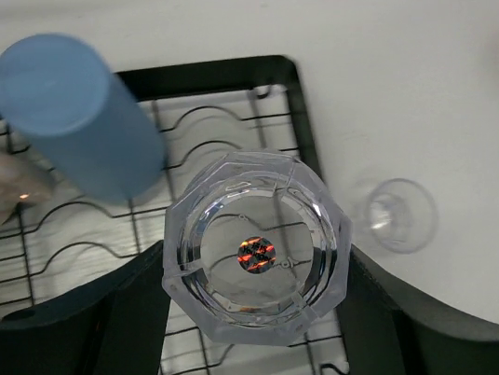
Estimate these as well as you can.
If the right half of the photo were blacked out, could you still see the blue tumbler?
yes
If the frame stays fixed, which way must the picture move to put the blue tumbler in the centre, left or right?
right
